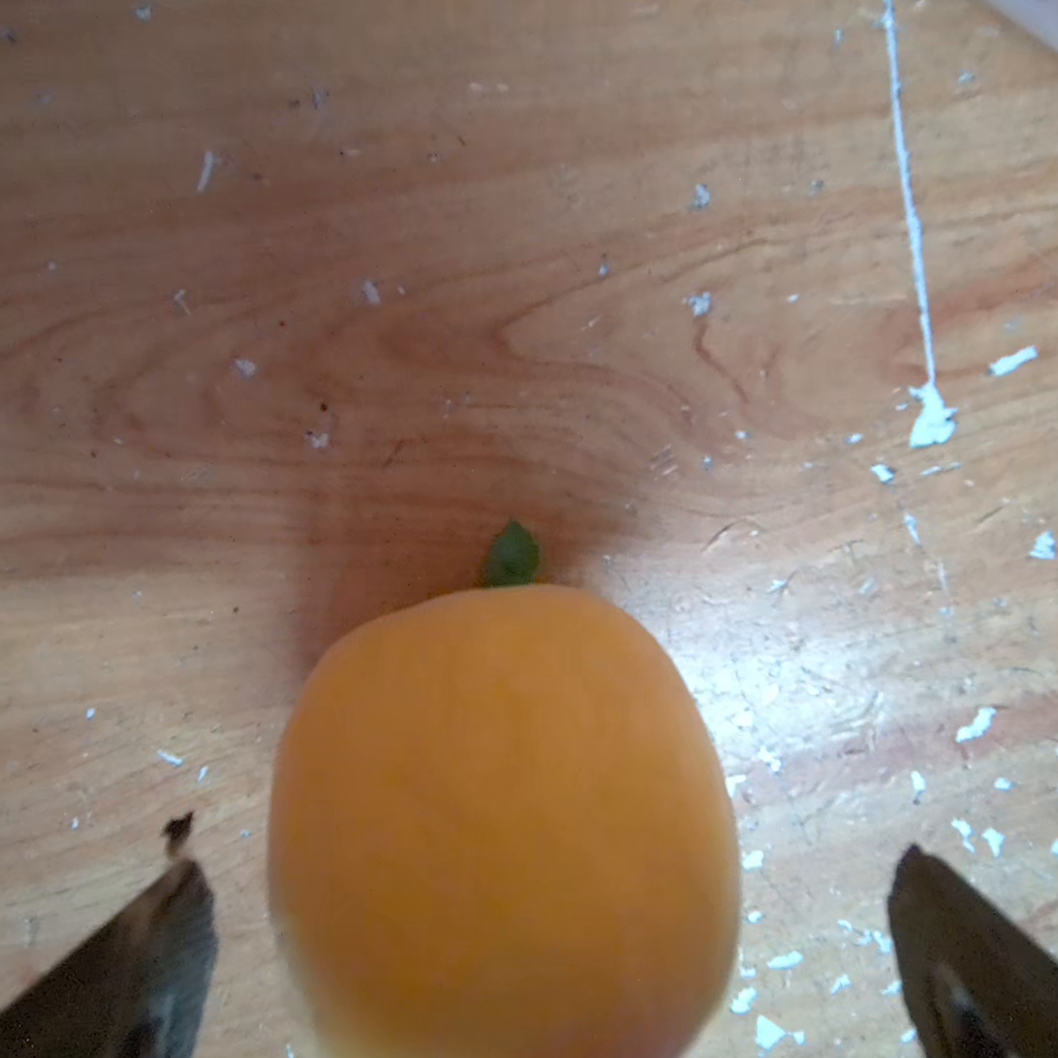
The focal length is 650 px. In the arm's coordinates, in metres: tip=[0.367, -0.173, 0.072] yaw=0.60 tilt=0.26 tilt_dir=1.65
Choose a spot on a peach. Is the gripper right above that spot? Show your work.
Peach: at (499, 848)
Going straight down, the gripper lands at: (531, 894)
Error right in the picture ≈ -0.005 m
Error up in the picture ≈ 0.021 m
Picture right, in the arm's axes = (cos(yaw), sin(yaw)) = (cos(0.60), sin(0.60)) = (0.825, 0.565)
Picture up, in the arm's axes = (-sin(yaw), cos(yaw)) = (-0.565, 0.825)
Move = error right * picture right + error up * picture up = -0.005 * (0.825, 0.565) + 0.021 * (-0.565, 0.825) = (-0.016, 0.015) m
New position = tip + move = (0.367, -0.173) + (-0.016, 0.015) = (0.351, -0.158) m
Distance to move = sqrt((-0.016)^2 + 0.015^2) = 0.022 m
Lined up (within 0.02 m)? 0.022 >= 0.02, so no
